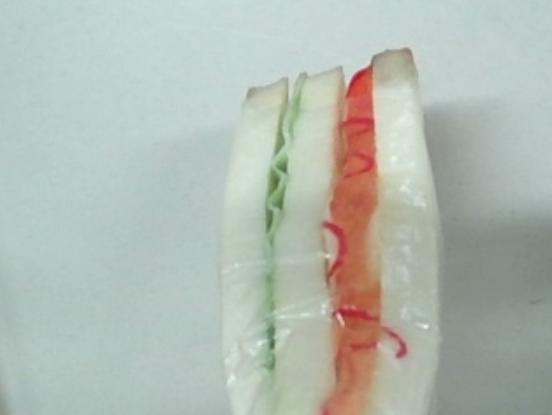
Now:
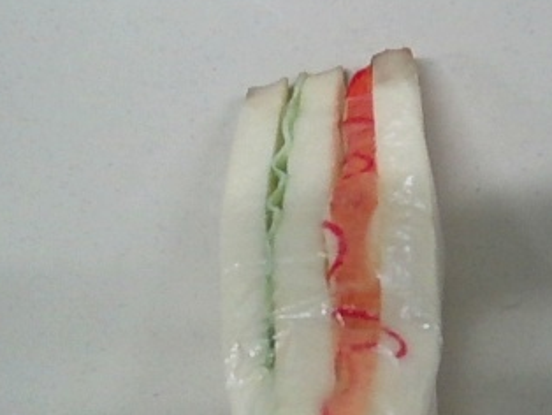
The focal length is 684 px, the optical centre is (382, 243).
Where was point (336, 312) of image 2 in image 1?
moved
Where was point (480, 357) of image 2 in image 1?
[511, 341]
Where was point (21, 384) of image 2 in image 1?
[138, 353]
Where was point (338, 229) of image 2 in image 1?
moved
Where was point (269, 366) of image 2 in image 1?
moved
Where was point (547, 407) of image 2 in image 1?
out of view
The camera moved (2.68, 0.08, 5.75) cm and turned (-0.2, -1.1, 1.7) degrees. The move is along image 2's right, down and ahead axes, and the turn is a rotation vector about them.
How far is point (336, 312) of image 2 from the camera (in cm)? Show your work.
In image 1: it moved, so can't triangulate
Depth by eye ≈ 13.9 cm
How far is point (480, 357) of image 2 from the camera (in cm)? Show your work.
In image 1: (511, 341)
Lens distortion: small
Corrected for the turn = (511, 341) rotated by (0.2, 1.1, -1.7) degrees = (527, 335)
Shift in x = 527 - 480 = 47 px
Pixels from centre = 527 - 382 = 145 px
Depth = (focal length × move right - pixels from centre × move ahead) / shift = (684 × 2.68 - 145 × 5.75) / 47 = (1833.12 - 833.75) / 47 = 999.37 / 47 = 21.3 cm
